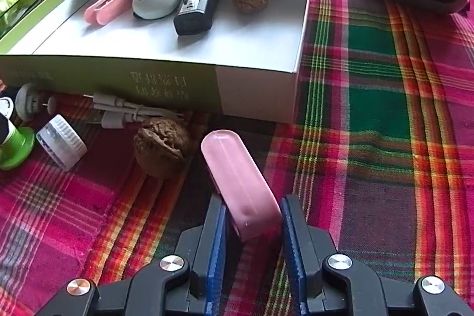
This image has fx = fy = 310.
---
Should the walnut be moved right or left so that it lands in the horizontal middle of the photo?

right

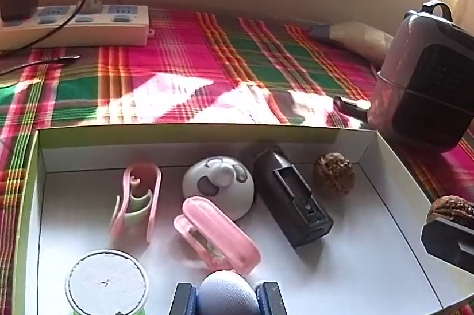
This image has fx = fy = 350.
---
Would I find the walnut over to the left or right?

right

